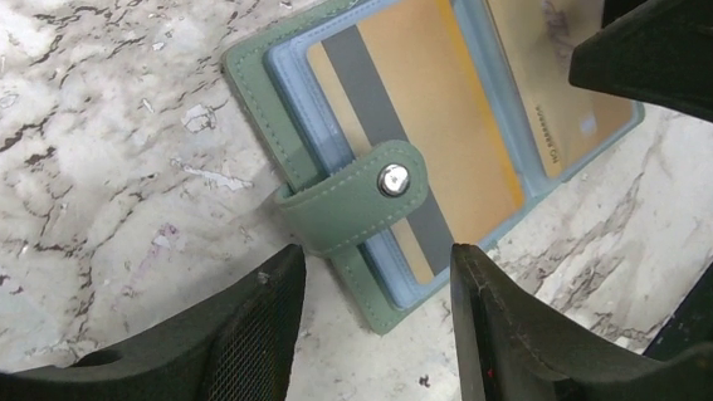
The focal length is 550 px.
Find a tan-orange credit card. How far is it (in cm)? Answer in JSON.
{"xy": [392, 64], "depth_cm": 16.9}
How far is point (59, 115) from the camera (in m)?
0.133
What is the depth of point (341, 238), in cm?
15.3
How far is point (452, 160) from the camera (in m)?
0.184
